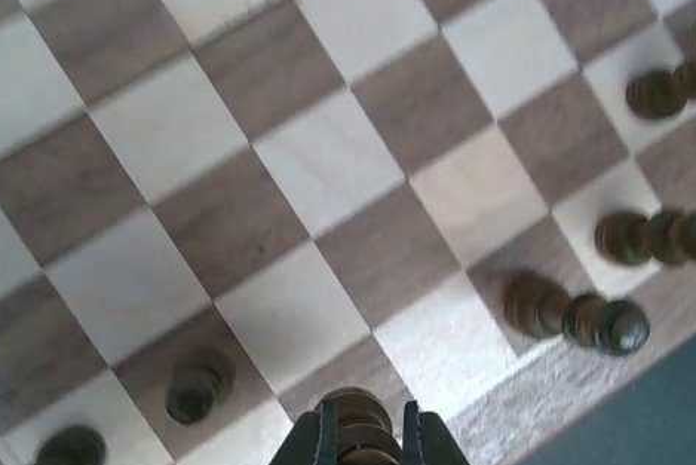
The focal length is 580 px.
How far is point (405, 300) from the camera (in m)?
0.159
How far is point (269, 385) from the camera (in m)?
0.153
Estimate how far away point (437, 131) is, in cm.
16.1
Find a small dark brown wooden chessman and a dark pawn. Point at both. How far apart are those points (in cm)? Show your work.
Small dark brown wooden chessman: at (631, 238), depth ≈ 15.4 cm
Dark pawn: at (67, 464), depth ≈ 13.1 cm
Offset in the image plane ≈ 14.8 cm
Depth offset = 15.4 - 13.1 = 2.3 cm
Distance = sqrt(offset in the image plane^2 + depth offset^2) = sqrt(14.8^2 + 2.3^2) = 15.0 cm
